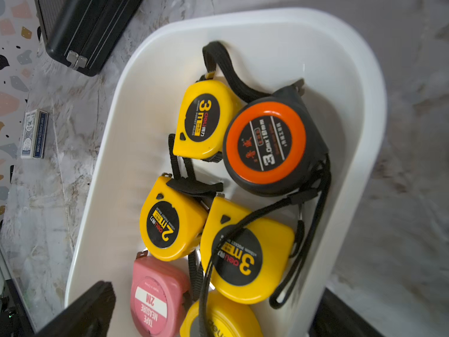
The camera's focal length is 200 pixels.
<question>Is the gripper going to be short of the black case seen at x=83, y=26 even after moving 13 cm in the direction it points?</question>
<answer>Yes</answer>
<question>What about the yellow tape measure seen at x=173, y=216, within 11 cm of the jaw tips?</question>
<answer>Yes</answer>
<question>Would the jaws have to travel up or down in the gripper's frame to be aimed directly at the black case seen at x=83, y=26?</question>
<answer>Up</answer>
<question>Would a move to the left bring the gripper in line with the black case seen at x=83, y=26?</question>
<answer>Yes</answer>
